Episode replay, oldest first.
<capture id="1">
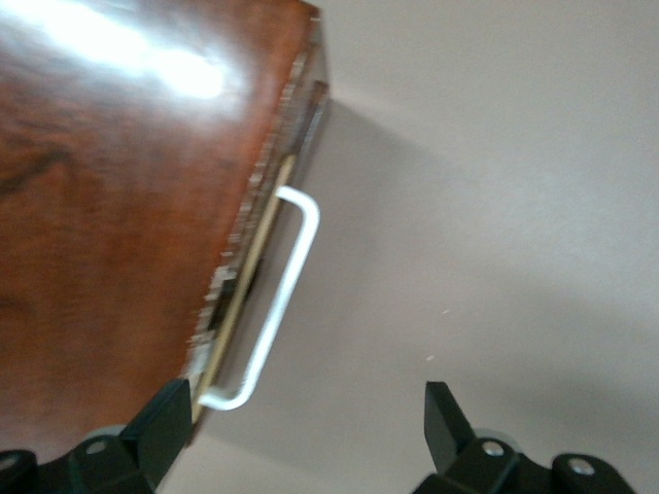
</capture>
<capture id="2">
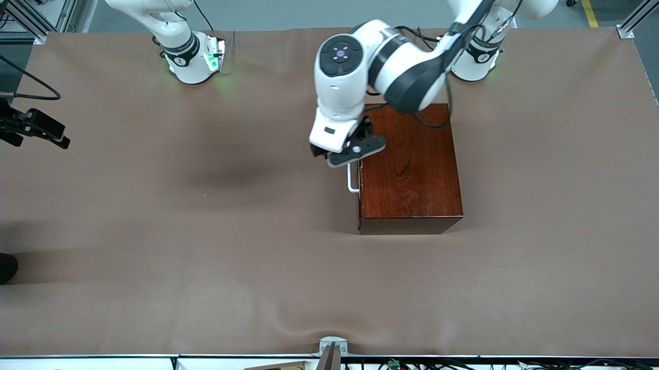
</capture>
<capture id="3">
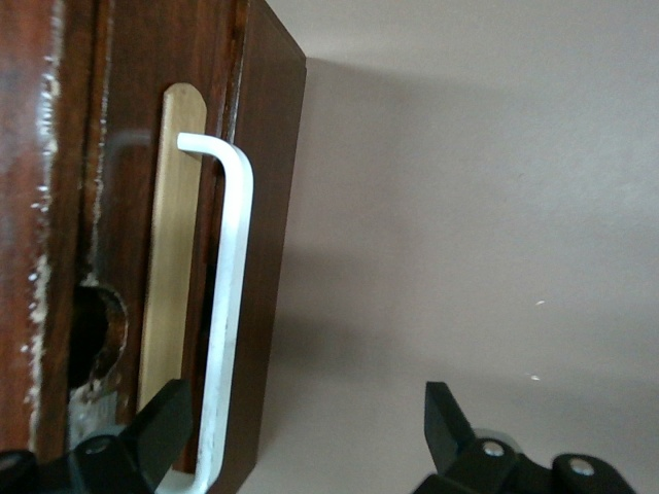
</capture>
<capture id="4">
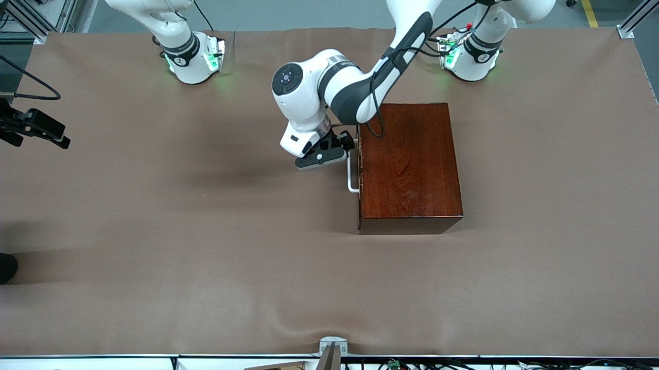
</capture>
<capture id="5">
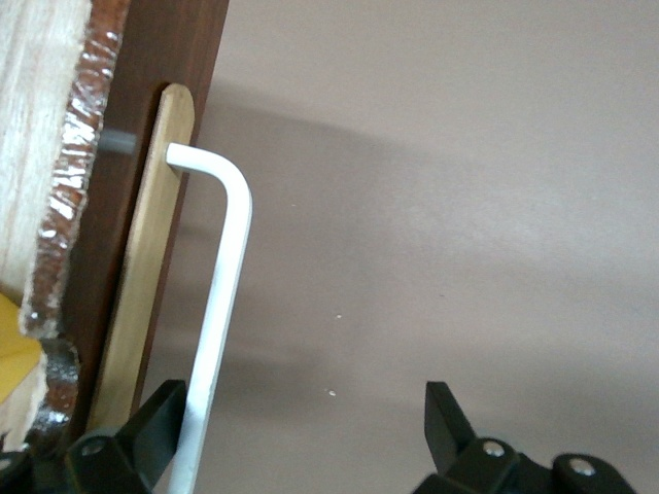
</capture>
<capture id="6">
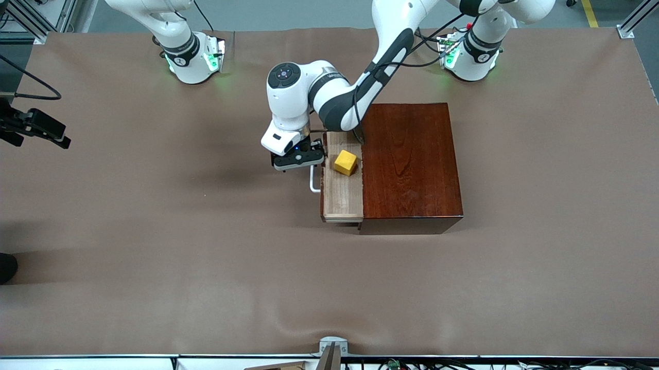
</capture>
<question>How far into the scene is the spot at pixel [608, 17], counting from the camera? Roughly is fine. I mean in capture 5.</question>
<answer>Around 30 cm</answer>
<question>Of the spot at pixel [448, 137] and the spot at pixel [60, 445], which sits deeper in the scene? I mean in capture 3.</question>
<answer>The spot at pixel [448, 137]</answer>
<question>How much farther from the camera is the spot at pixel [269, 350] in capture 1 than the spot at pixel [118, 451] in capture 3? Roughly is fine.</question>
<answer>34 cm</answer>
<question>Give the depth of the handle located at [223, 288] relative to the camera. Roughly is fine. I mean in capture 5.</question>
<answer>Around 13 cm</answer>
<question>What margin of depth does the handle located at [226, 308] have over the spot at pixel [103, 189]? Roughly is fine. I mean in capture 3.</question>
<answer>Around 3 cm</answer>
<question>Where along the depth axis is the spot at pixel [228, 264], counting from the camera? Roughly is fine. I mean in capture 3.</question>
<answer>Around 17 cm</answer>
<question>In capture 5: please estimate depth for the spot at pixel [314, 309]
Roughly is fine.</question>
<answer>Around 29 cm</answer>
